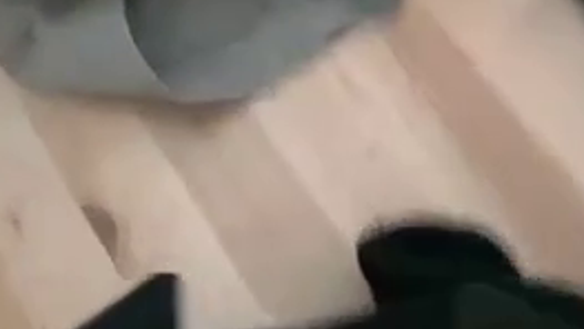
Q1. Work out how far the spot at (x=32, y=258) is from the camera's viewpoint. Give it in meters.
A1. Approx. 0.316 meters

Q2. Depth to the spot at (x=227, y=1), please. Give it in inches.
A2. Approx. 13.0 inches

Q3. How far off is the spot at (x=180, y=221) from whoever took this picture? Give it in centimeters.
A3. Approx. 31.3 centimeters

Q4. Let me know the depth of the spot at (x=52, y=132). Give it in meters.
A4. Approx. 0.335 meters

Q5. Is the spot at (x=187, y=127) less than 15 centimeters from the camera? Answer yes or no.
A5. No

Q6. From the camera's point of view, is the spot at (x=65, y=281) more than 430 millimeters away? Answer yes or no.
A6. No

